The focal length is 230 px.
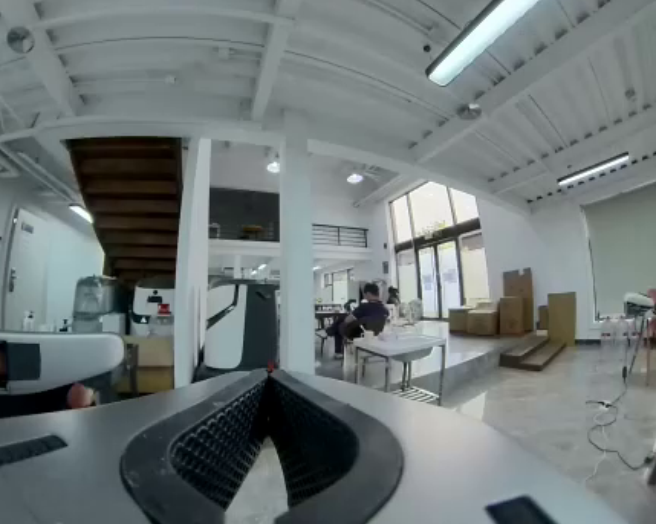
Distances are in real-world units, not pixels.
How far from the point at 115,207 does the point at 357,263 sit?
20.379ft

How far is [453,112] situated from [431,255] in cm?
444.4

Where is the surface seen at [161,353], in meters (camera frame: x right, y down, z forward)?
(-1.221, 0.718, 1.376)

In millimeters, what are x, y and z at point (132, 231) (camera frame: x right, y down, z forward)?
(-2529, -413, 2310)

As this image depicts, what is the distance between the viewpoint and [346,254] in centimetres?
673.2

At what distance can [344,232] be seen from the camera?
6830 millimetres

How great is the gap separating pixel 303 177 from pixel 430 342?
5.700 feet

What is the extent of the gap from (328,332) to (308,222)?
1.863 metres

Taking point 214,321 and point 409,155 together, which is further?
point 409,155

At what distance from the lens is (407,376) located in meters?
2.178

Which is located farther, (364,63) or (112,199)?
(112,199)

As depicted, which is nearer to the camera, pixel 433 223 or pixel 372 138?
pixel 372 138

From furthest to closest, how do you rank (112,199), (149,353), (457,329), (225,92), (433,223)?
(433,223) → (457,329) → (112,199) → (225,92) → (149,353)

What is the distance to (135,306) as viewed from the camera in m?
1.810

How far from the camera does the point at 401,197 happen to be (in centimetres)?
630.5

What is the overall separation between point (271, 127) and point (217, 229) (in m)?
5.660

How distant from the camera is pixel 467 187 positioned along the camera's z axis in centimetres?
315.1

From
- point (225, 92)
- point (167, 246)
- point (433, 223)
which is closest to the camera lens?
point (225, 92)

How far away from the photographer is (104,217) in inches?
77.72

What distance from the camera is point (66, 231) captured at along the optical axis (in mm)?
2448

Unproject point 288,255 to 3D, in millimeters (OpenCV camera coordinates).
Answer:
(-293, -45, 1705)

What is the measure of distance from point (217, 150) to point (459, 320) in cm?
770.7

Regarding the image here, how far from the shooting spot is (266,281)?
2101 millimetres
